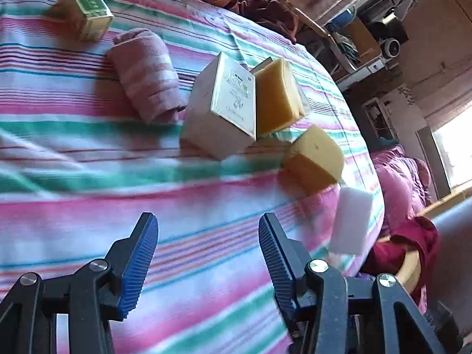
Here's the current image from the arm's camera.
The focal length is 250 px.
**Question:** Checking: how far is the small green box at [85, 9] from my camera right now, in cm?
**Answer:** about 17.6 centimetres

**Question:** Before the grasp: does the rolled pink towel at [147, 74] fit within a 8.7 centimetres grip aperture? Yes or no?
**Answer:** yes

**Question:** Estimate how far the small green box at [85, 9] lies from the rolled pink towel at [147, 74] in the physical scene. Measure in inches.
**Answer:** about 3.7 inches

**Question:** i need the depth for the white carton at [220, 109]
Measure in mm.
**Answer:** about 202 millimetres

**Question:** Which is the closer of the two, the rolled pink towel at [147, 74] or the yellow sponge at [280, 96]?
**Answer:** the rolled pink towel

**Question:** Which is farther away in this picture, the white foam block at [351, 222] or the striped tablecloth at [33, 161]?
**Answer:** the white foam block

